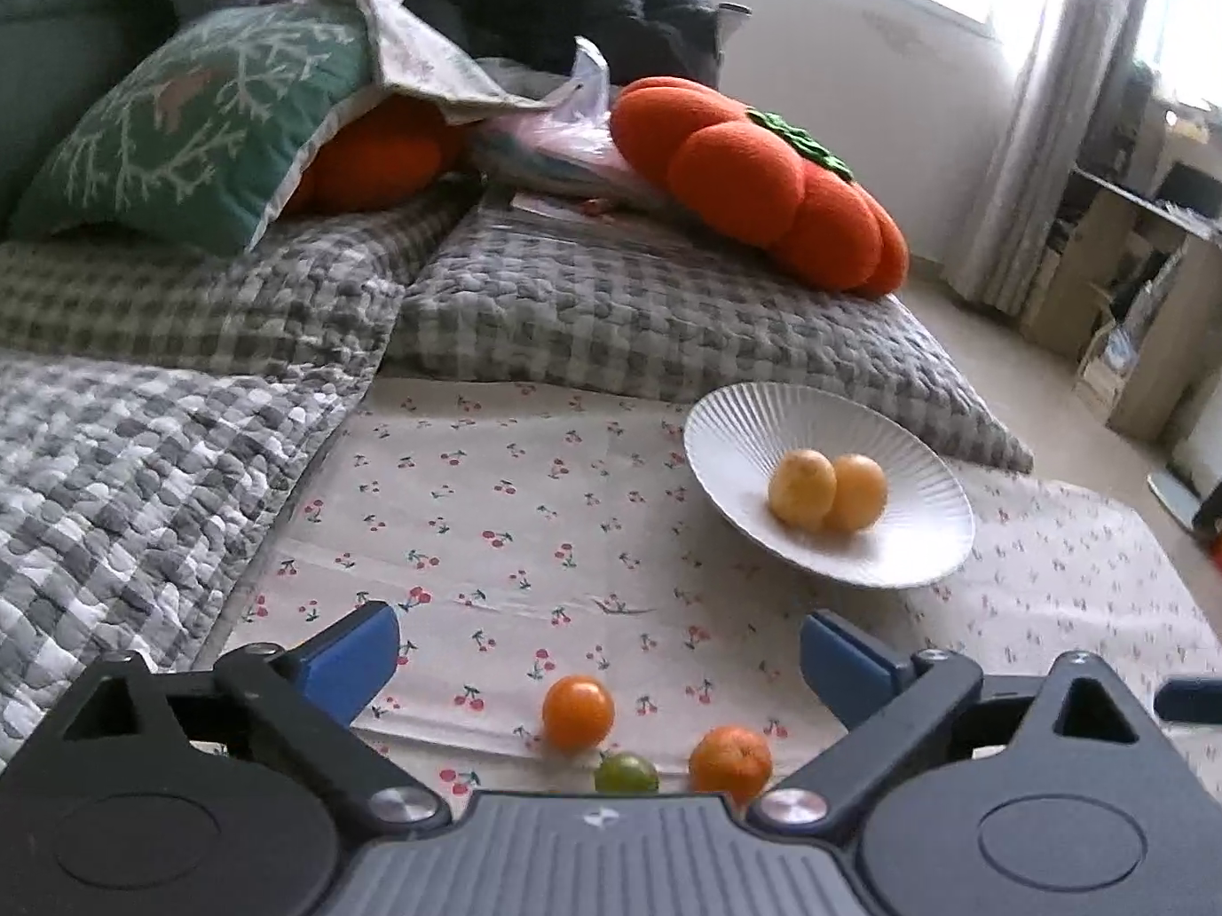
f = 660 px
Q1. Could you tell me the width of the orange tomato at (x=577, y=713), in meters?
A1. about 0.033 meters

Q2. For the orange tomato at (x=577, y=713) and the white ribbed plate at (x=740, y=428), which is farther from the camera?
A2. the white ribbed plate

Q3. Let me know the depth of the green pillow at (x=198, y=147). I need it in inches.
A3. about 16.4 inches

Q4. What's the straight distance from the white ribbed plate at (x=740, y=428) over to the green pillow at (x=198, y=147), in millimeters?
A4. about 483 millimeters

